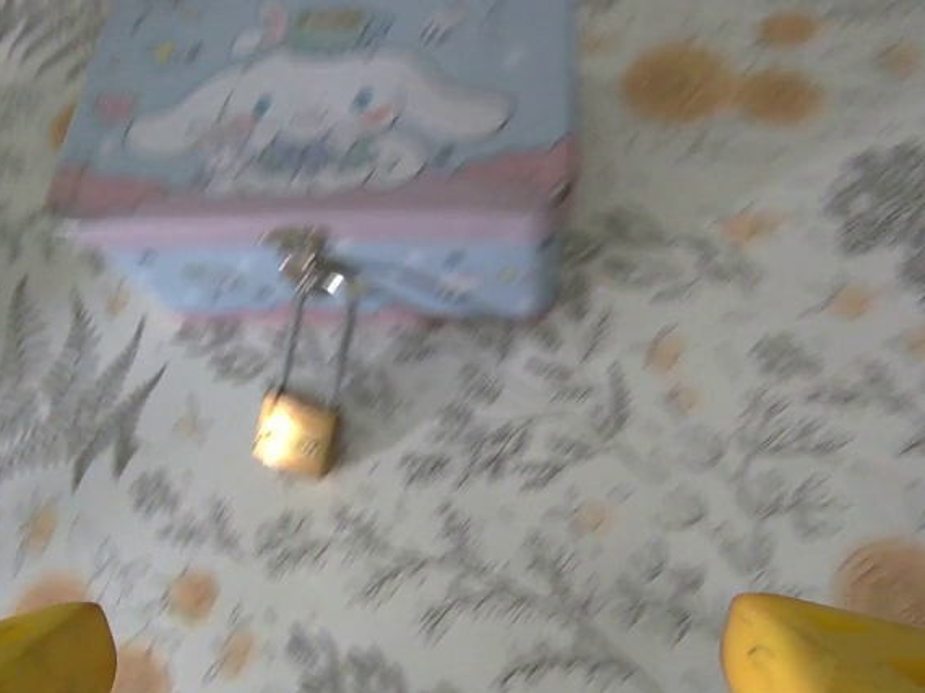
Which side of the image centre is crowded by the padlock, right or left?
A. left
B. right
Answer:
A. left
If we cropped this photo down to only its right half, would the padlock still be in it?
A. yes
B. no
Answer:
B. no
